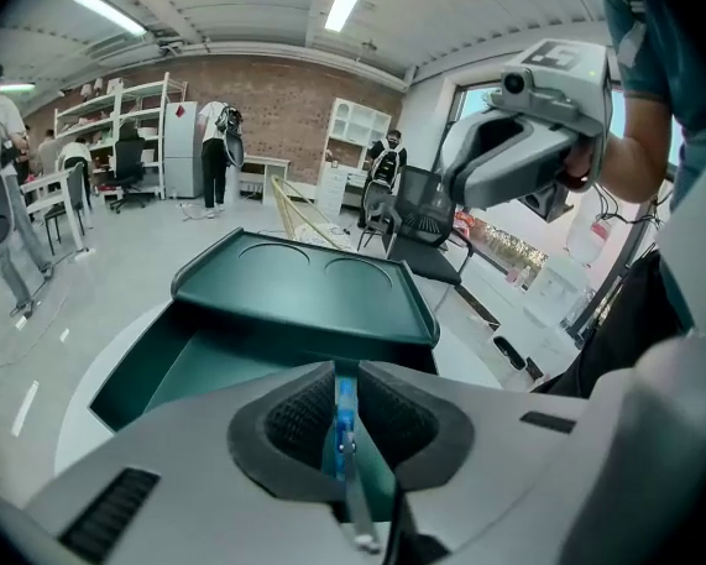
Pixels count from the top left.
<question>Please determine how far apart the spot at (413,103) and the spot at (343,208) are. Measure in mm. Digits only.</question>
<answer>2802</answer>
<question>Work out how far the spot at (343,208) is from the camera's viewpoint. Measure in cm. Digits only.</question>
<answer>415.4</answer>
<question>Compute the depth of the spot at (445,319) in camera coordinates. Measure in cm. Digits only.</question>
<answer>177.6</answer>
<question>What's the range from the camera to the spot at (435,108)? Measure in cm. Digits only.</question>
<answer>232.9</answer>
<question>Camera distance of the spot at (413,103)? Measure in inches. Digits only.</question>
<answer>110.1</answer>
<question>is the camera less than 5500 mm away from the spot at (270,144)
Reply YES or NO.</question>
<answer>YES.</answer>
